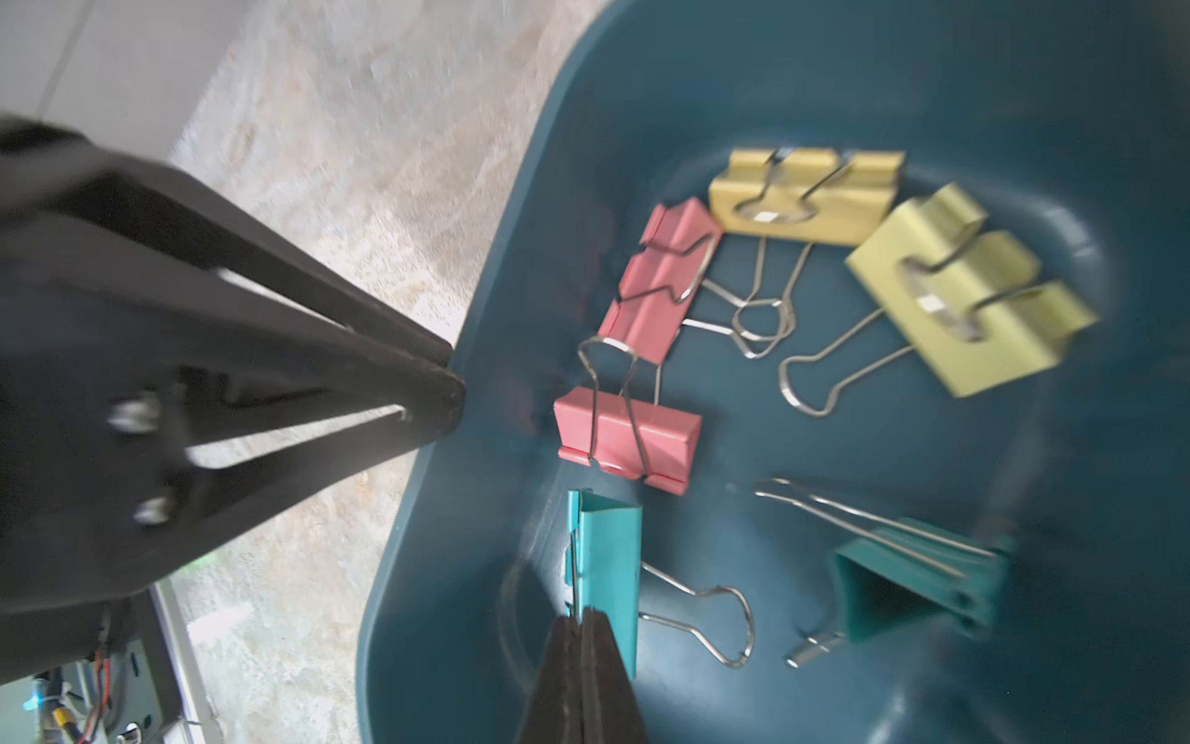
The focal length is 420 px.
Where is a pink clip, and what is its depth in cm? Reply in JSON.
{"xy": [663, 274], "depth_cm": 14.5}
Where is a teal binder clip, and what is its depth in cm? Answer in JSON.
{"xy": [605, 562], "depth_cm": 12.2}
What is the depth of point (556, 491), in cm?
17.2
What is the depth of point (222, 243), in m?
0.098
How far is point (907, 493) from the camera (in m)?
0.126
